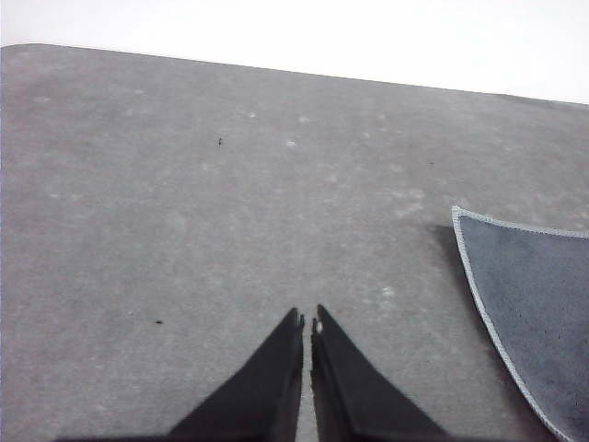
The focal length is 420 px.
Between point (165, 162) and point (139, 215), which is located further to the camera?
point (165, 162)

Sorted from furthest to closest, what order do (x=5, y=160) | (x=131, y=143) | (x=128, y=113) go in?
(x=128, y=113) > (x=131, y=143) > (x=5, y=160)

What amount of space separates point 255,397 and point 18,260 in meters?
0.268

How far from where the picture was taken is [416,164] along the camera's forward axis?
1.560ft

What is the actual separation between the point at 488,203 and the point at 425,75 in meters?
0.370

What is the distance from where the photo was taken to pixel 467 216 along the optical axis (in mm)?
396

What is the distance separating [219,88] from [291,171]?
0.236 meters

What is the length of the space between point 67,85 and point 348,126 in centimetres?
35.5

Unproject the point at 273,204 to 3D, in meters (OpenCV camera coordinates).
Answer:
(-0.029, -0.014, 0.371)

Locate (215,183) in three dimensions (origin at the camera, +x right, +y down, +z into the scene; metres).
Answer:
(-0.084, -0.034, 0.385)

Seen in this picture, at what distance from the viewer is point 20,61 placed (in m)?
0.572

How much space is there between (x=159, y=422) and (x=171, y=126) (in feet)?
1.120

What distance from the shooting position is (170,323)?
0.253 metres

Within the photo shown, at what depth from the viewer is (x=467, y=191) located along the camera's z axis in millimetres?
436

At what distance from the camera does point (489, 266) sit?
339mm

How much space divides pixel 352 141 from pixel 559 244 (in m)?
0.242

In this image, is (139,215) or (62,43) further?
(62,43)

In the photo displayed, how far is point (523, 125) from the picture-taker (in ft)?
2.058

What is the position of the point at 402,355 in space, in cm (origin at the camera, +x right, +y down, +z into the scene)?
(5.9, 8.3, 25.5)

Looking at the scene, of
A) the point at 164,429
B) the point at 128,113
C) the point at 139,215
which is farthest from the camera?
the point at 128,113

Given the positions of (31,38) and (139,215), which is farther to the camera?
(31,38)

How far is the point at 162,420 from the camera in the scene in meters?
0.205

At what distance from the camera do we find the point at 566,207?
438 mm
